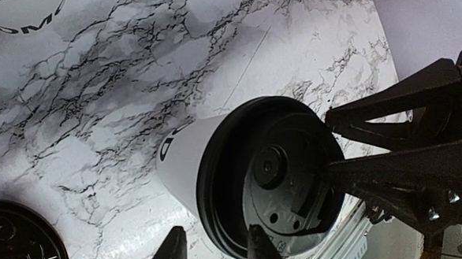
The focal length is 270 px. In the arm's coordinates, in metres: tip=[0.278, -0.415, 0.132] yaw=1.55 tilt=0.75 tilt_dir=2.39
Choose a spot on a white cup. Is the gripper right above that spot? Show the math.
White cup: at (21, 1)
Where the gripper would land: (199, 225)
Offset right in the picture ≈ -0.081 m
Offset up in the picture ≈ 0.101 m
Picture right, in the arm's axes = (cos(yaw), sin(yaw)) = (cos(1.55), sin(1.55)) = (0.021, 1.000)
Picture up, in the arm's axes = (-sin(yaw), cos(yaw)) = (-1.000, 0.021)
Move = offset right × picture right + offset up × picture up = -0.081 × (0.021, 1.000) + 0.101 × (-1.000, 0.021) = (-0.103, -0.079) m
Target = tip + move = (0.278, -0.415) + (-0.103, -0.079) = (0.175, -0.494) m
Distance to move = √((-0.103)² + (-0.079)²) = 0.130 m
Lined up (within 0.02 m)? 0.130 ≥ 0.02, so no
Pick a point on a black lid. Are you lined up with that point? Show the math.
Black lid: at (7, 244)
Where the gripper would land: (199, 225)
Offset right in the picture ≈ -0.107 m
Offset up in the picture ≈ -0.046 m
Picture right, in the arm's axes = (cos(yaw), sin(yaw)) = (cos(1.55), sin(1.55)) = (0.021, 1.000)
Picture up, in the arm's axes = (-sin(yaw), cos(yaw)) = (-1.000, 0.021)
Move = offset right × picture right + offset up × picture up = -0.107 × (0.021, 1.000) + (-0.046) × (-1.000, 0.021) = (0.044, -0.108) m
Target = tip + move = (0.278, -0.415) + (0.044, -0.108) = (0.322, -0.523) m
Distance to move = √(0.044² + (-0.108)²) = 0.117 m
Lined up (within 0.02 m)? 0.117 ≥ 0.02, so no
